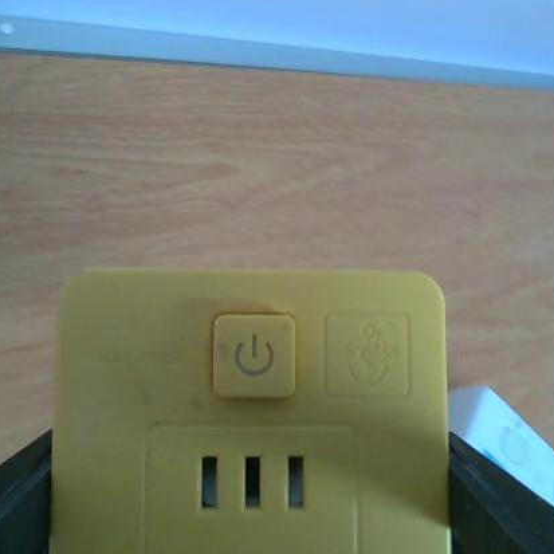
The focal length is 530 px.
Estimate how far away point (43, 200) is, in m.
0.234
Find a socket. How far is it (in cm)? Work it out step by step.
Position in the image: (250, 436)
Opposite edges: (54, 433), (447, 433)
Size in pixels = 447 − 54 = 393 px
True size ≈ 6.0 cm
Distance from the camera = focal length × true size / size in pixels = 530 × 6.0 / 393 = 8.1 cm
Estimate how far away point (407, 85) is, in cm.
37.8
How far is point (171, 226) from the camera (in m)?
0.258
